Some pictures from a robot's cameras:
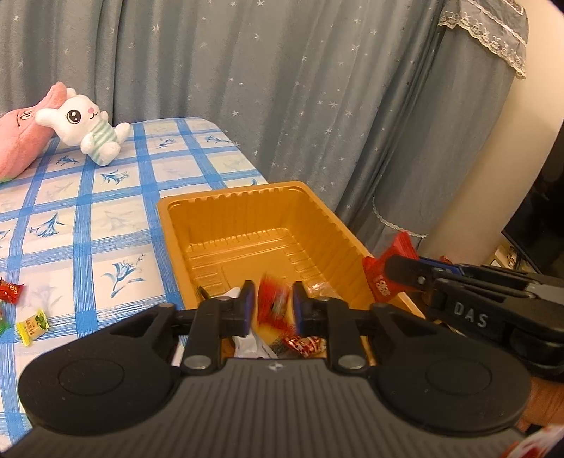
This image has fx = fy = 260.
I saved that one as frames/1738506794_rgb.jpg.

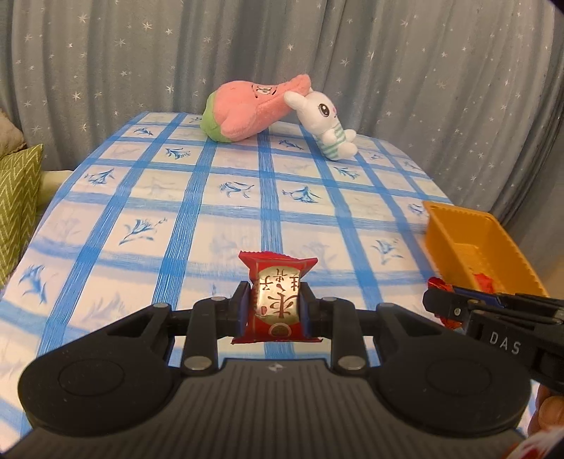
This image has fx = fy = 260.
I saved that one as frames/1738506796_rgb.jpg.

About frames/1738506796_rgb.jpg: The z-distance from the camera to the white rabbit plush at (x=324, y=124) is 496 millimetres.
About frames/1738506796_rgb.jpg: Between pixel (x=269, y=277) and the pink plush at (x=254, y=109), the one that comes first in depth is pixel (x=269, y=277).
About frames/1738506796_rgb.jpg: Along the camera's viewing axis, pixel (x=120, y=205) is 338 millimetres out.
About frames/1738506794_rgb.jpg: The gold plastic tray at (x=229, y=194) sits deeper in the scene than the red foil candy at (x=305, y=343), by 111 millimetres.
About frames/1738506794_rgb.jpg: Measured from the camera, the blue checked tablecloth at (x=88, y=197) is 351 millimetres away.
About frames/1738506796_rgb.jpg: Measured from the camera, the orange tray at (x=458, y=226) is 394 millimetres away.
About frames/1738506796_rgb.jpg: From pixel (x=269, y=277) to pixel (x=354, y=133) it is 530 millimetres.
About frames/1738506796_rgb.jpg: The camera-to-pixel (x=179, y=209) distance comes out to 357 millimetres.
